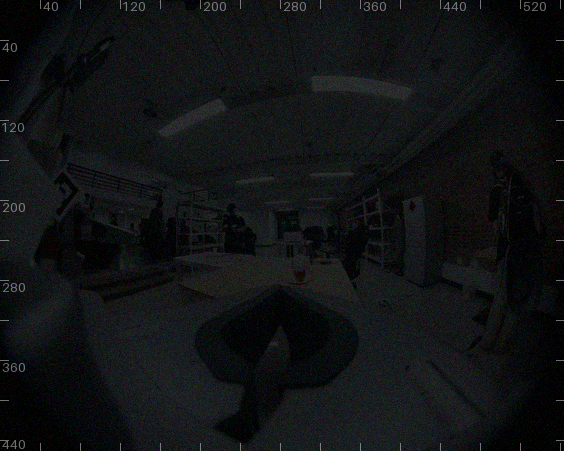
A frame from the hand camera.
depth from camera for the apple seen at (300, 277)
0.76 metres

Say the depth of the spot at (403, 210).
2.37 metres

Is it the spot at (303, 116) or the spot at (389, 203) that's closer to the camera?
the spot at (303, 116)

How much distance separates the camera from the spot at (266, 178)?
3.56 metres

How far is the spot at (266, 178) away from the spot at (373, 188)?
3.61 metres

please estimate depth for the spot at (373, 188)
4.03 metres

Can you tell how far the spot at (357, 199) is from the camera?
4.93 metres

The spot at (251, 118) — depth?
1.85 metres

